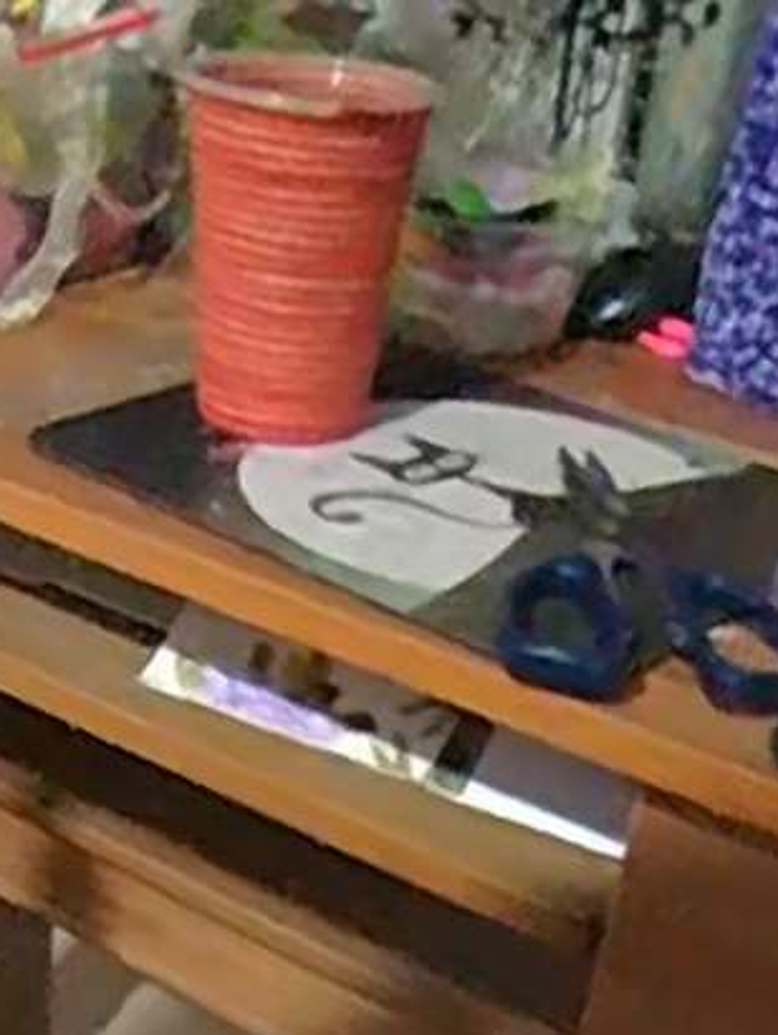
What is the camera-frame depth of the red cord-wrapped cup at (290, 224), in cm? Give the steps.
Opposite edges: (305, 54), (305, 445)
True size parallel to the image plane ≈ 14.1 cm
Size in the image = 445 - 54 = 391 px
Focal length ≈ 1730 px
Depth = focal length · true size / size in the image = 1730 · 14.1 / 391 = 62.4 cm
